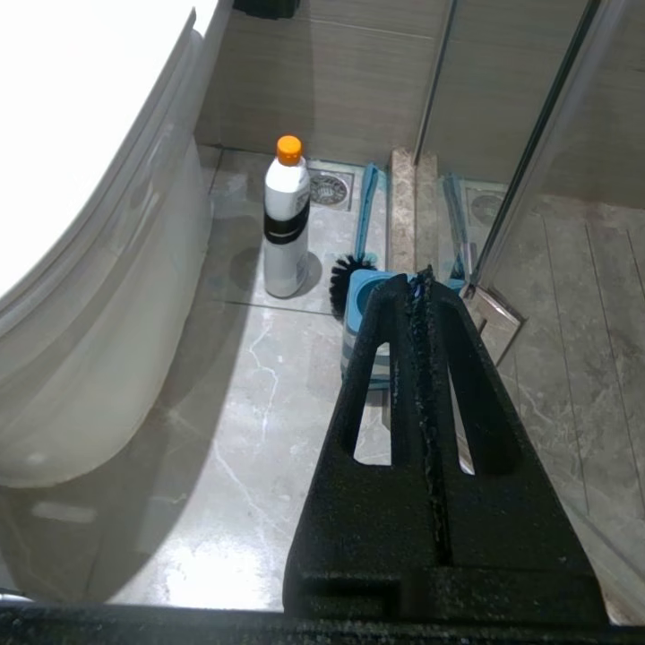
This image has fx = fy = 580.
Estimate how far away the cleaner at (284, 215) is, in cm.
80.4
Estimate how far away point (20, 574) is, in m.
0.654
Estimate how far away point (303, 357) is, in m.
0.865
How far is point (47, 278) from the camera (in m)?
0.411
